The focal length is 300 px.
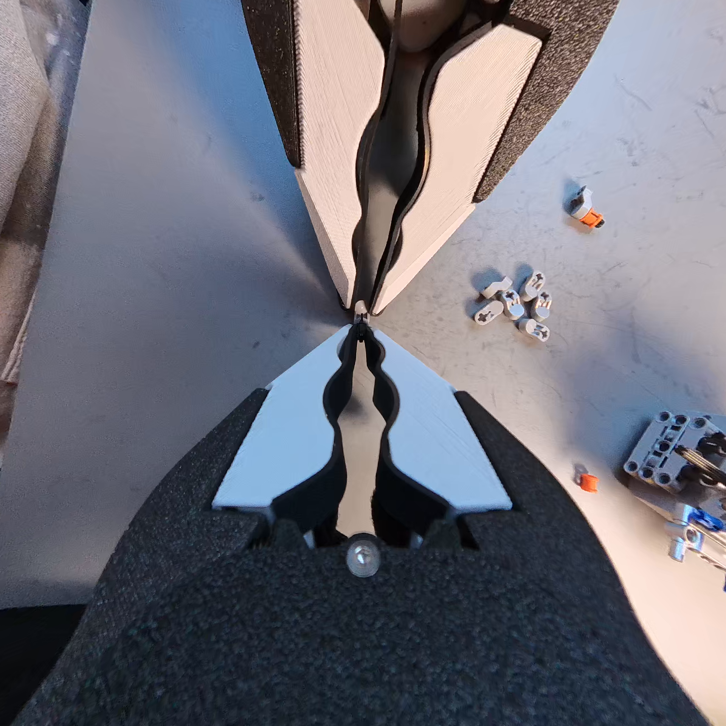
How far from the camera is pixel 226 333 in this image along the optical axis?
0.15 meters

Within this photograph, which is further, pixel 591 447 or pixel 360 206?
pixel 591 447

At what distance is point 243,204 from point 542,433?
197 millimetres

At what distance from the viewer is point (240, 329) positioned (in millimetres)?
152

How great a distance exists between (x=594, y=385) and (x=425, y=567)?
16.9cm

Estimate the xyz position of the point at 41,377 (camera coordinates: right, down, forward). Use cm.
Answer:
(-15.2, 0.7, 14.4)

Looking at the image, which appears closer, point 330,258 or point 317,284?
point 330,258

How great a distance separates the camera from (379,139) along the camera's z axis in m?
0.15

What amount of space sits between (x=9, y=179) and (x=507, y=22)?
189mm

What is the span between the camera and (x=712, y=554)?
131mm

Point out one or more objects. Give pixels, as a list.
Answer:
- small pin (362,330)

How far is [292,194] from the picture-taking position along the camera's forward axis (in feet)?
0.50

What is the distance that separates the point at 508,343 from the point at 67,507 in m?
0.24

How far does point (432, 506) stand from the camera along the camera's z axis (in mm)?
65

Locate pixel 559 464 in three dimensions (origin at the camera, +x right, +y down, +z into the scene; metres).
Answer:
(0.109, 0.057, 0.169)

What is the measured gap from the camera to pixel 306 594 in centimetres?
4.7

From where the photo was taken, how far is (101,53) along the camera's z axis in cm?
14.2
